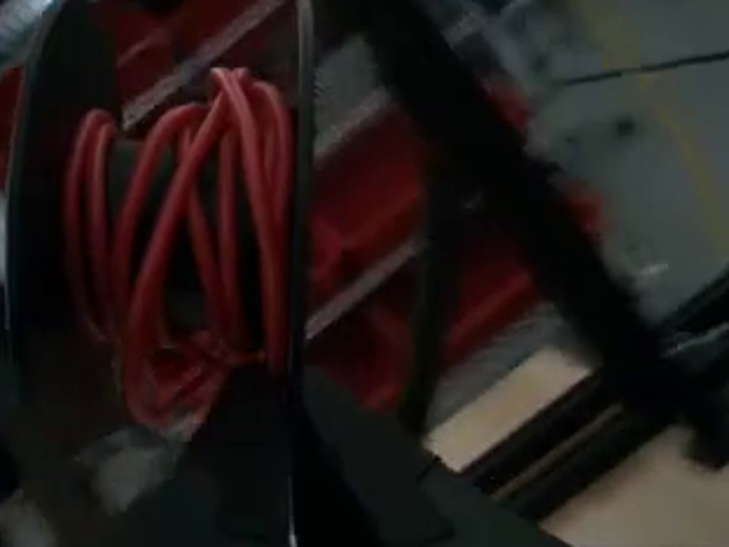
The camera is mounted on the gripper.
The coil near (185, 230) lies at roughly 10.8 centimeters from the camera.
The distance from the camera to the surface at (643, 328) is 51.0 centimeters.
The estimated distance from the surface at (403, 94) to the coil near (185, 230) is 36.0 centimeters.
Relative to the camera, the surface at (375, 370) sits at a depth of 193.2 centimeters.
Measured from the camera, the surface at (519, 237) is 48.7 centimeters away.
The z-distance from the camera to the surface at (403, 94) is 45.1 centimeters.
